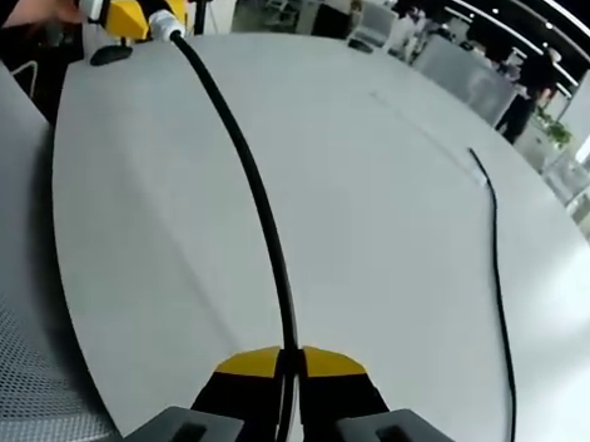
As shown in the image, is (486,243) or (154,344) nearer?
(154,344)

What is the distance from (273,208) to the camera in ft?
0.800

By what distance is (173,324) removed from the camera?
0.518ft

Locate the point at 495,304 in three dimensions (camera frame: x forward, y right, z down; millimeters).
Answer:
(239, 240, 99)

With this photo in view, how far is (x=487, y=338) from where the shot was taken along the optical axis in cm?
20.8

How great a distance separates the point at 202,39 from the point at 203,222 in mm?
608

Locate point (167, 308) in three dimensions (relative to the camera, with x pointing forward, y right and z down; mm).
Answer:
(163, -89, 62)

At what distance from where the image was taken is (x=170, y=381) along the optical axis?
13.4 cm

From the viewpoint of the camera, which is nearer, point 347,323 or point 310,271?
point 347,323

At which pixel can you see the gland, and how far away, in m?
(165, 26), 0.120 m

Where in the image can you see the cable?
(264,209)

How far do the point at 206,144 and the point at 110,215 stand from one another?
134mm

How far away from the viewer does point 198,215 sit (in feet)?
0.716

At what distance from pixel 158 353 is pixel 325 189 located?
0.217 m

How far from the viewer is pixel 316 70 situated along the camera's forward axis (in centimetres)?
52.7

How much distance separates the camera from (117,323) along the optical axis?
0.144 m

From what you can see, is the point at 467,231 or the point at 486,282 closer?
the point at 486,282

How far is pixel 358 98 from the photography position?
47.6 cm

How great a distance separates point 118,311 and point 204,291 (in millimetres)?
68
